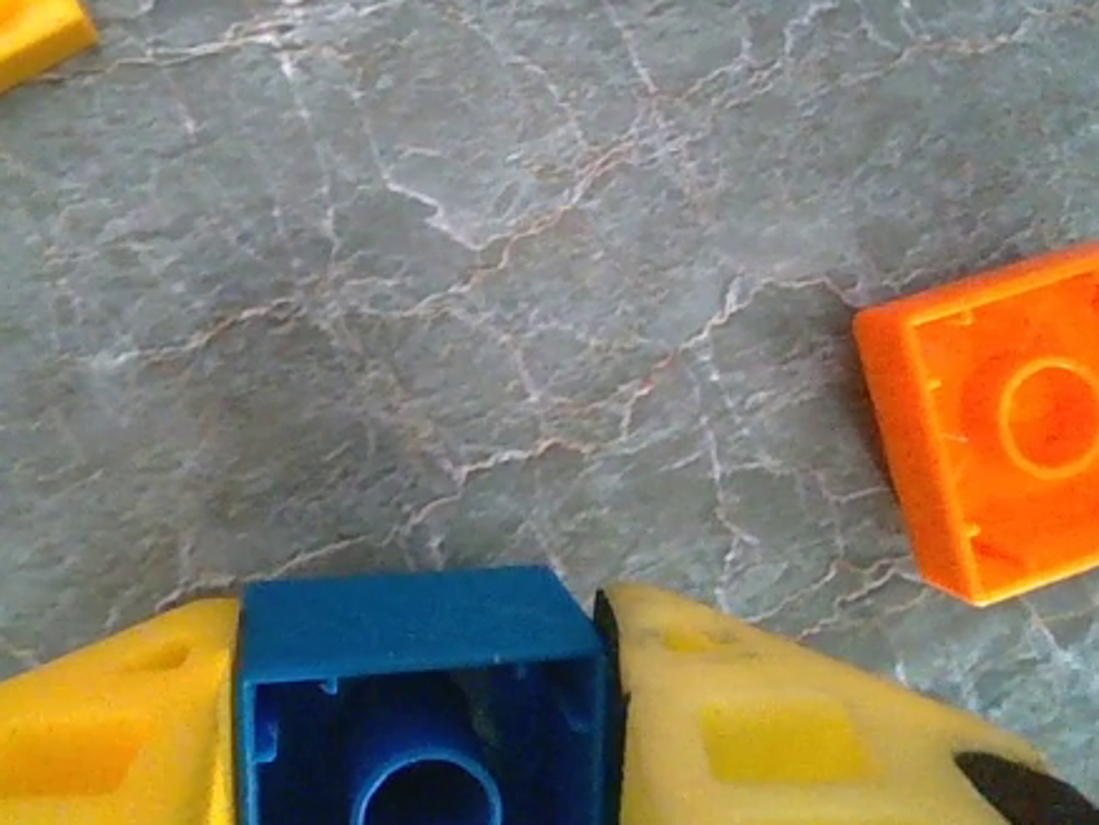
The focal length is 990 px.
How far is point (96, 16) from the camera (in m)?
0.105
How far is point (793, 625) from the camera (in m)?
0.114
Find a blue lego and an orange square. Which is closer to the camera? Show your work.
Blue lego: pixel (428, 730), depth: about 8.1 cm
Orange square: pixel (1032, 386), depth: about 10.7 cm
Depths: 8.1 < 10.7
Closer to the camera: blue lego
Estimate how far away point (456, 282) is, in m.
0.109
